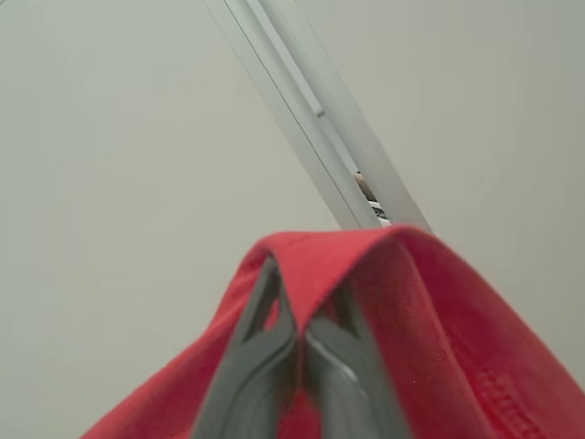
How far away does the surface at column 176, row 77 sit from the point where this was shot? -> The distance from the camera to the surface at column 176, row 77 comes out to 485mm.
What's the distance from my viewpoint to the surface at column 237, row 167? -> The distance from the camera to the surface at column 237, row 167 is 496mm.
Tell me: the surface at column 342, row 130 or the surface at column 194, row 274, which is nearer the camera? -> Depth-wise, of the surface at column 342, row 130 and the surface at column 194, row 274, the nearer is the surface at column 342, row 130.
From where this photo was taken, how far away is the surface at column 44, row 414? -> Judging by eye, the surface at column 44, row 414 is 640mm from the camera.
Please estimate how far the surface at column 164, row 118 lies from the surface at column 194, row 274. -> The distance of the surface at column 164, row 118 from the surface at column 194, row 274 is about 162mm.
Quick one: depth of the surface at column 164, row 118? -> The photo places the surface at column 164, row 118 at a depth of 499mm.
distance from camera to the surface at column 167, row 258? -> The depth of the surface at column 167, row 258 is 541mm.
